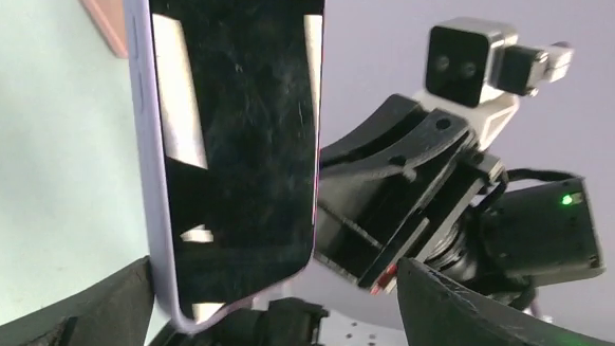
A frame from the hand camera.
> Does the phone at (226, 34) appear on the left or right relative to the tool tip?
That's left.
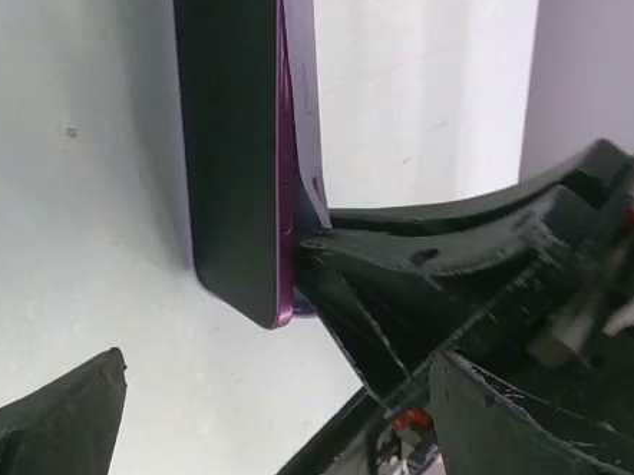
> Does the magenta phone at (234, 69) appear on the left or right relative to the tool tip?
That's left.
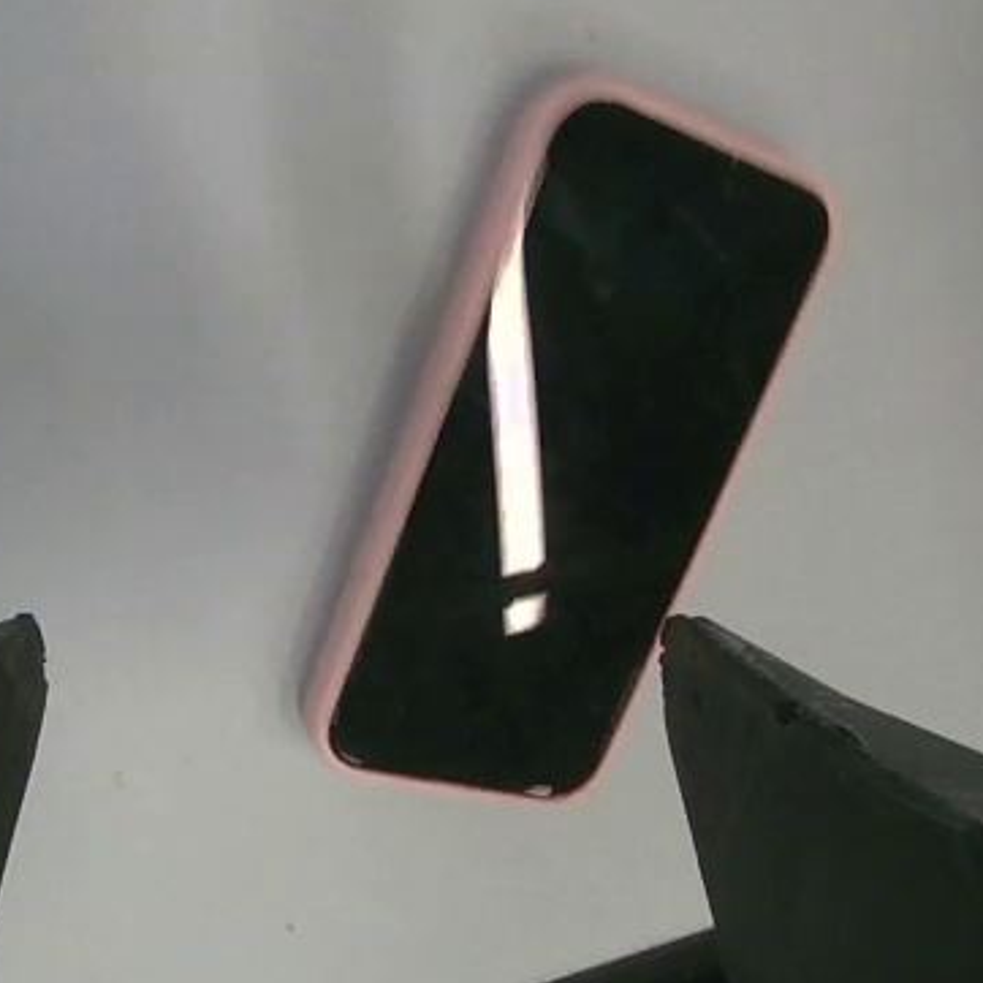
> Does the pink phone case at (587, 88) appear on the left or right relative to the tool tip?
That's right.
